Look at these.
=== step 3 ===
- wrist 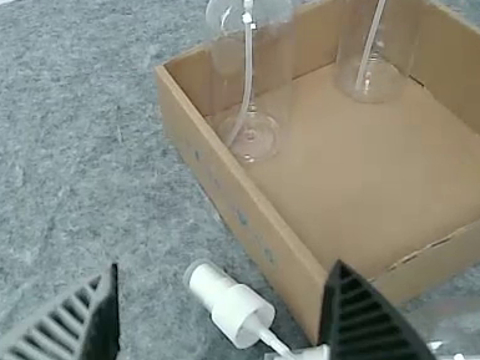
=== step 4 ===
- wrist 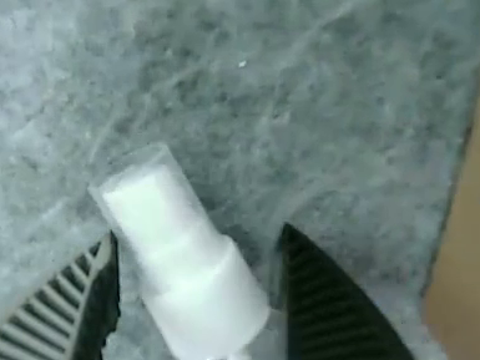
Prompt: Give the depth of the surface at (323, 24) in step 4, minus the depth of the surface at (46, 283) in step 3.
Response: -0.185 meters

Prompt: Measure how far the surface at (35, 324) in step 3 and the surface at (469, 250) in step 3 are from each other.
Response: Approximately 0.223 meters

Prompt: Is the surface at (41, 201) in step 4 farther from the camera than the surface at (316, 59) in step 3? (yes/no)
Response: No

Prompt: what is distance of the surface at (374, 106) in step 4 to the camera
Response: Approximately 0.116 meters

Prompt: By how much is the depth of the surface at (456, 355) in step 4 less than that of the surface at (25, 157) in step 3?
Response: 0.227 meters

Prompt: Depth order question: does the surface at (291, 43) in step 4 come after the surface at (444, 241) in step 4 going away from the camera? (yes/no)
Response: No

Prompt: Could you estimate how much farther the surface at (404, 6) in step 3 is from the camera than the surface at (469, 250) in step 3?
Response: Approximately 0.051 meters

